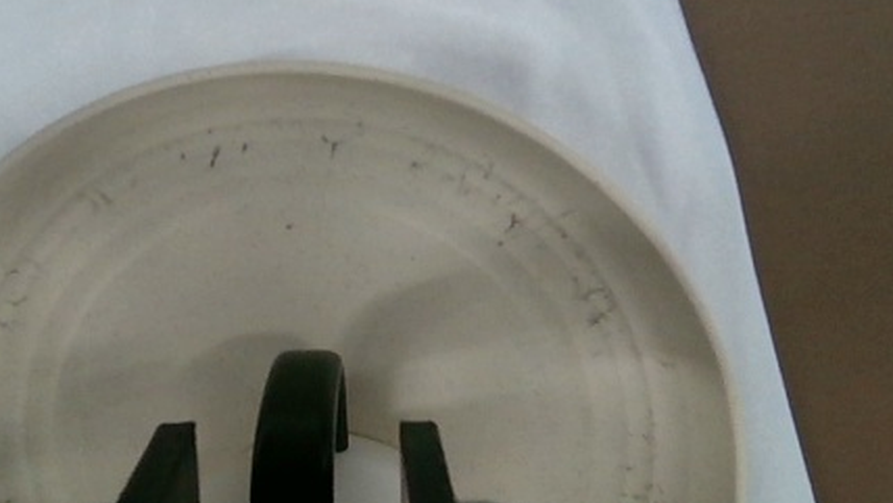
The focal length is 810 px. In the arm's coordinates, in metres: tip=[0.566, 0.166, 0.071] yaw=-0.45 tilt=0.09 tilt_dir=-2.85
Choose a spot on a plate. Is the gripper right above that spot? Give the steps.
Plate: pixel (94, 272)
Spot straight below the gripper: (296, 464)
Error right in the image ≈ -0.063 m
Error up in the image ≈ 0.022 m
Image right, in the arm's axes = (cos(yaw), sin(yaw)) = (cos(-0.45), sin(-0.45)) = (0.900, -0.435)
Image up, in the arm's axes = (-sin(yaw), cos(yaw)) = (0.435, 0.900)
Move = error right × image right + error up × image up = -0.063 × (0.900, -0.435) + 0.022 × (0.435, 0.900) = (-0.047, 0.047) m
Target = tip + move = (0.566, 0.166) + (-0.047, 0.047) = (0.519, 0.213) m
Distance to move = √((-0.047)² + 0.047²) = 0.066 m
Lined up (within 0.02 m)? 0.066 ≥ 0.02, so no
